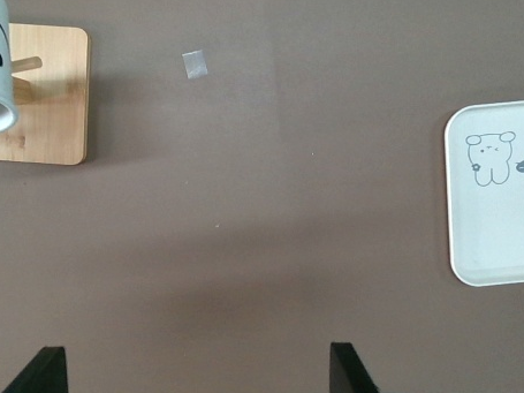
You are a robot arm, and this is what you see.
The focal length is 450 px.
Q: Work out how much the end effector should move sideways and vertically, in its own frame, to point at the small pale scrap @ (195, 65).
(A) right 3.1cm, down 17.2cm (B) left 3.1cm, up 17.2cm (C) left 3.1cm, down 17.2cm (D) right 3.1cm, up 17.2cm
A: B
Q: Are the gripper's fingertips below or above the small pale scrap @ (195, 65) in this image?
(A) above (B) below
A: B
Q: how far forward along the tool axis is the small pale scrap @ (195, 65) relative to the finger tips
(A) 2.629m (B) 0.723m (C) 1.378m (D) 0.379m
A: D
